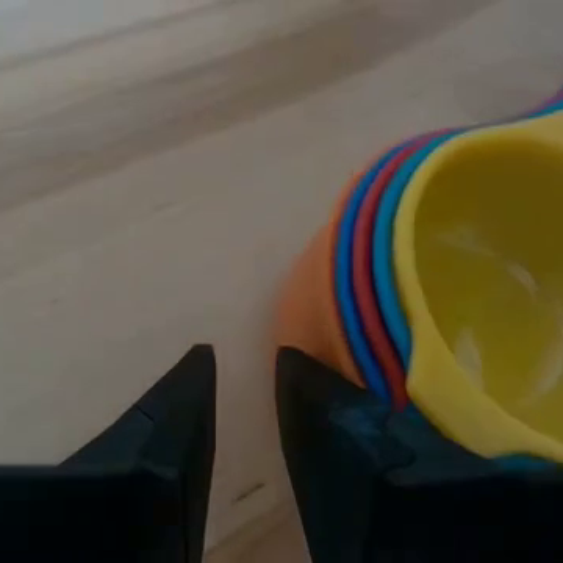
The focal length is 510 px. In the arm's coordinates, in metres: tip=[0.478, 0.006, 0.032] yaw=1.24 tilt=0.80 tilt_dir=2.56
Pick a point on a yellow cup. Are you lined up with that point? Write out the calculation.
Yellow cup: at (549, 224)
Spot straight below the gripper: (212, 406)
Gap right in the picture ≈ 0.066 m
Gap up in the picture ≈ 0.033 m
Picture right, in the arm's axes = (cos(yaw), sin(yaw)) = (cos(1.24), sin(1.24)) = (0.325, 0.946)
Picture up, in the arm's axes = (-sin(yaw), cos(yaw)) = (-0.946, 0.325)
Move = gap right × picture right + gap up × picture up = 0.066 × (0.325, 0.946) + 0.033 × (-0.946, 0.325) = (-0.010, 0.073) m
New position = tip + move = (0.478, 0.006) + (-0.010, 0.073) = (0.468, 0.079) m
Distance to move = √((-0.010)² + 0.073²) = 0.074 m
Lined up (within 0.02 m)? 0.074 ≥ 0.02, so no
